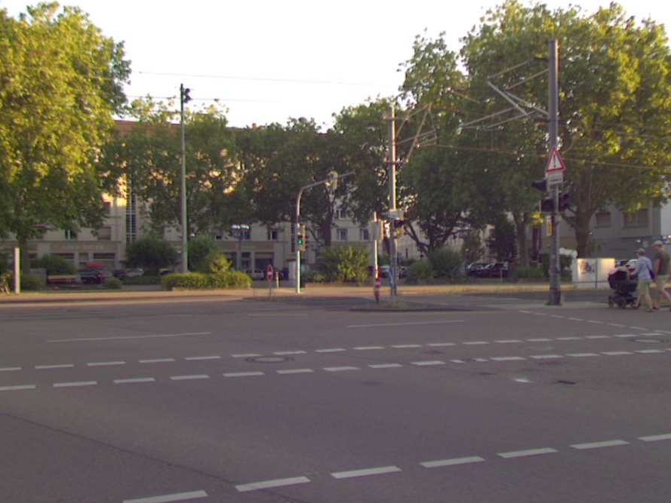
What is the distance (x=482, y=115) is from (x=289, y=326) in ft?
139

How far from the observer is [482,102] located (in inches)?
2239

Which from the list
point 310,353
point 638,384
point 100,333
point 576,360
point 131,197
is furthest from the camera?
point 131,197

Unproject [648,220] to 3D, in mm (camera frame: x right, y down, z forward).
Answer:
(30408, -2911, 73014)

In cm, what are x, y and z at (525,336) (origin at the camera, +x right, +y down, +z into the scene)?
(372, 163, 1472)

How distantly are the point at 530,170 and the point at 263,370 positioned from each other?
44808mm

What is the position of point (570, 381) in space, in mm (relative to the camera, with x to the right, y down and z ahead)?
(2903, 1570, 9297)

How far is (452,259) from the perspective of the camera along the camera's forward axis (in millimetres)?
50439

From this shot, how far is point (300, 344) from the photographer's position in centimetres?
1360

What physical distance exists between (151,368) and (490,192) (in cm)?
4526

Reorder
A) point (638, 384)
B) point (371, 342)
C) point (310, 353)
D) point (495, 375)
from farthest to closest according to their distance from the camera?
point (371, 342), point (310, 353), point (495, 375), point (638, 384)

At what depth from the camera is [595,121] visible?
53.6 m

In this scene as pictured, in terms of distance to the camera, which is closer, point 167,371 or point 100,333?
point 167,371

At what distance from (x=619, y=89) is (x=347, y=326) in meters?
37.5

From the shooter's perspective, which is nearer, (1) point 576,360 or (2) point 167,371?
(2) point 167,371

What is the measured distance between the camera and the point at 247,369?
34.7 ft

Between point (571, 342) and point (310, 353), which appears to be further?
point (571, 342)

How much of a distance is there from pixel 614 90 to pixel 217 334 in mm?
40130

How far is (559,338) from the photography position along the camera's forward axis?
47.5 feet

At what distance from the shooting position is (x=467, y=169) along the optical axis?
2096 inches

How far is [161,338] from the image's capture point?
14.8 m

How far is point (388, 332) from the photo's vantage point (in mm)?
15723

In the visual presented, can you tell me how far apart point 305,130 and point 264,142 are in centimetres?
442
